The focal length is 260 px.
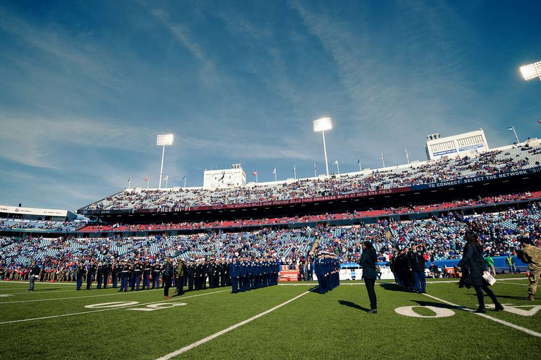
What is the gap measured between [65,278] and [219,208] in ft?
82.9

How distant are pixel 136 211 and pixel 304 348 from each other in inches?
2120

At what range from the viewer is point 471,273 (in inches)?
257

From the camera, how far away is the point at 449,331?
4.93 m

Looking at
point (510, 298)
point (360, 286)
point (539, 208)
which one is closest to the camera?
point (510, 298)

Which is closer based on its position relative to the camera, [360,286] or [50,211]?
[360,286]

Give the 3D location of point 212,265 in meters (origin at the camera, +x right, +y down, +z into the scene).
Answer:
(-4.02, 5.96, 17.70)

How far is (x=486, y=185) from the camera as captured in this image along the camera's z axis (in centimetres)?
3905

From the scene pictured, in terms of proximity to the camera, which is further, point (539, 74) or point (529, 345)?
point (539, 74)

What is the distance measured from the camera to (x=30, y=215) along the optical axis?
215 ft

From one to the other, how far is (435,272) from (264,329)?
1988 centimetres

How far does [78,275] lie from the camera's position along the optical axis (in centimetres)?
1758

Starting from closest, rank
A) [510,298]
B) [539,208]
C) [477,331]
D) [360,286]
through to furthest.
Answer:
[477,331] < [510,298] < [360,286] < [539,208]

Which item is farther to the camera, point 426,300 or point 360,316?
point 426,300

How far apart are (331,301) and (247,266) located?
6.42m

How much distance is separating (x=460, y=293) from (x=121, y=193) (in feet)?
232

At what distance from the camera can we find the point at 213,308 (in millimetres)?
8630

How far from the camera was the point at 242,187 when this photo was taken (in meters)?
64.1

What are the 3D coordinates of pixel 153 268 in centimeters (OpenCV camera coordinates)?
(-841, 634, 1837)

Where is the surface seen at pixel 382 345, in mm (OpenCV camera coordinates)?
(1865, 2772, 4295)

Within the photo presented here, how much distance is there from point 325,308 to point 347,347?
4025mm

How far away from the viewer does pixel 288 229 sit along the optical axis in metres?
45.6

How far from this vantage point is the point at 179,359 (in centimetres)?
381
